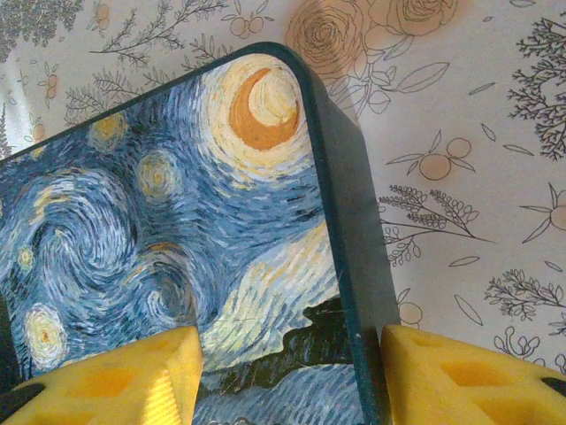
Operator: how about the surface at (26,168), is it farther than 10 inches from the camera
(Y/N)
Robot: N
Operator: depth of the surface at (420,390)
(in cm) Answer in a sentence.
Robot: Measured from the camera, the surface at (420,390) is 6.6 centimeters away.
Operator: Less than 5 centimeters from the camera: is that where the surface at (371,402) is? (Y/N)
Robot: N
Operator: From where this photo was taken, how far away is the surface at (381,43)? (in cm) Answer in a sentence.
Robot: The camera sees the surface at (381,43) at a depth of 14.6 centimeters.
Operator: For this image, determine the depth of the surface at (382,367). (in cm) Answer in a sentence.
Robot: The z-distance from the camera to the surface at (382,367) is 8.9 centimeters.
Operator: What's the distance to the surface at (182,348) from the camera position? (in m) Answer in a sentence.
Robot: In camera coordinates, the surface at (182,348) has a depth of 0.079 meters.
